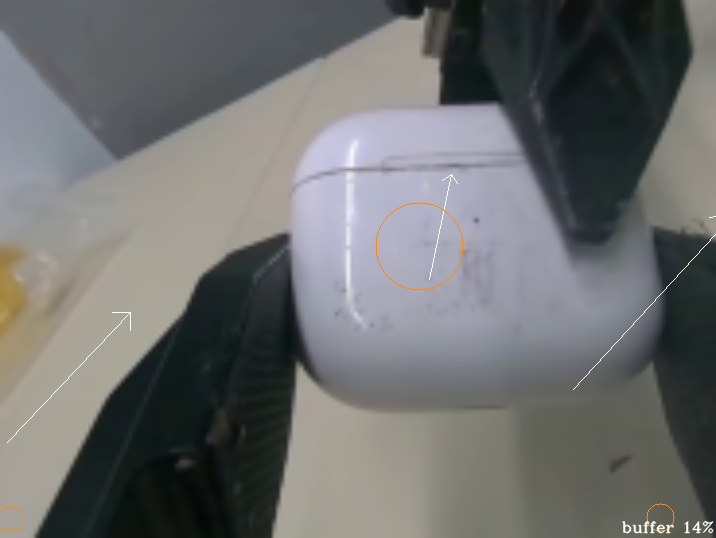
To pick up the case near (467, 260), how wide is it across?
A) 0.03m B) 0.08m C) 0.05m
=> C) 0.05m
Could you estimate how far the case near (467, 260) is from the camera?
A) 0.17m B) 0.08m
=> B) 0.08m
